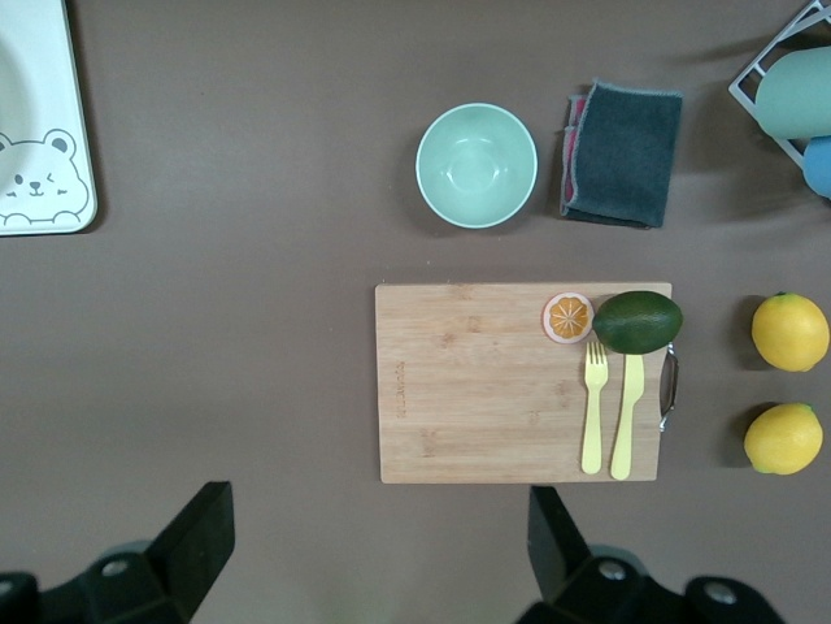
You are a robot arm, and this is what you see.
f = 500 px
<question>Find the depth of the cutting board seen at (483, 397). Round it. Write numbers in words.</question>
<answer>fifty-eight centimetres</answer>
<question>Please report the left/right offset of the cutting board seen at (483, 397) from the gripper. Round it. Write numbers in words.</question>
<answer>nine centimetres right</answer>
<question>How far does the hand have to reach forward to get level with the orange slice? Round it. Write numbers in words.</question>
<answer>thirty-nine centimetres</answer>
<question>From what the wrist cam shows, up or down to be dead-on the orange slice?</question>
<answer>up</answer>
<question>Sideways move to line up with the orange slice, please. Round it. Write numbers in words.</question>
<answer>eighteen centimetres right</answer>
